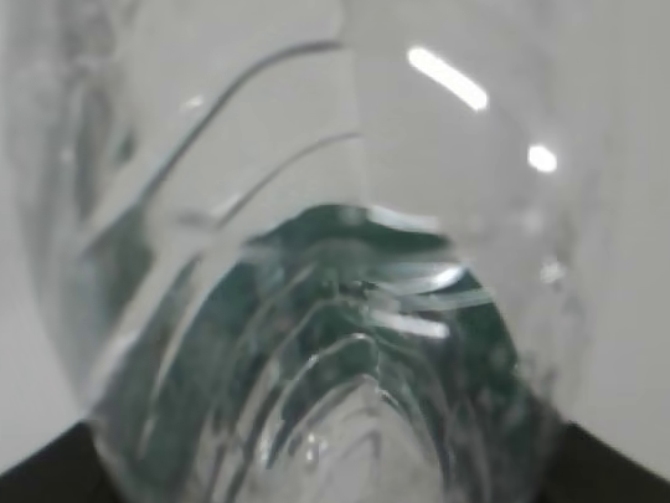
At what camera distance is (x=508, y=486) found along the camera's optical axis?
81mm

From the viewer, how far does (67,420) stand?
39.5cm

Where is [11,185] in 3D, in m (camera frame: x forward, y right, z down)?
(0.310, -0.166, -0.034)

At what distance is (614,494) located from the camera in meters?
0.068

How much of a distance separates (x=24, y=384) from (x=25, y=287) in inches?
2.36

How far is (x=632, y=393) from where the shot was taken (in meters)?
0.339

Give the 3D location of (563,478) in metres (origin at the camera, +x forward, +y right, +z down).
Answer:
(0.071, 0.026, 0.026)

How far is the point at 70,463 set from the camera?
74mm

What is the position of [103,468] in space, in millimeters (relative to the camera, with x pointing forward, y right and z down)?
(73, -27, 25)

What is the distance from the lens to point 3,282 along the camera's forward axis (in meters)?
0.323

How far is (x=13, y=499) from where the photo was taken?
6.6 cm

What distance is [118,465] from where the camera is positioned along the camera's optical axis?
7.6 cm

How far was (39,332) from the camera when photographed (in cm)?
35.5
